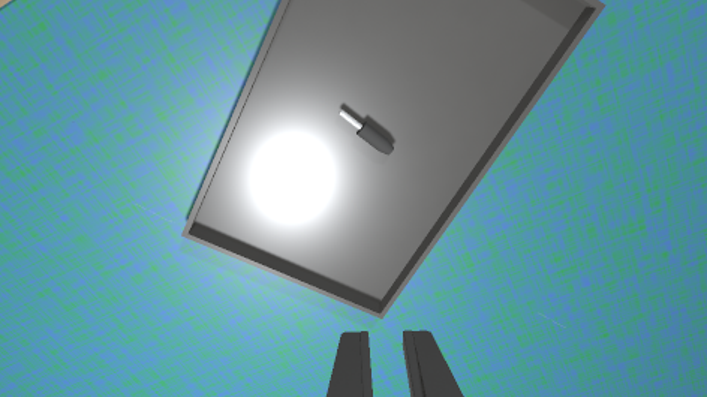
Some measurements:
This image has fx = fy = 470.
(1) What depth does the camera see the tray at (399, 69) at?
Solution: 30.5 cm
(2) 22 cm — is the plug at (369, 134) closer than that to the camera?
Solution: no
(3) What's the distance to the spot at (216, 65) from the camera position?
Solution: 30.4 cm
(4) From the camera's point of view, is the spot at (695, 80) more than 13 cm away?
Solution: yes
(5) What's the 3D distance the tray at (399, 69) to the spot at (216, 65)?
Solution: 11.8 cm
(6) Estimate the camera's range to the spot at (697, 331).
Solution: 41.2 cm
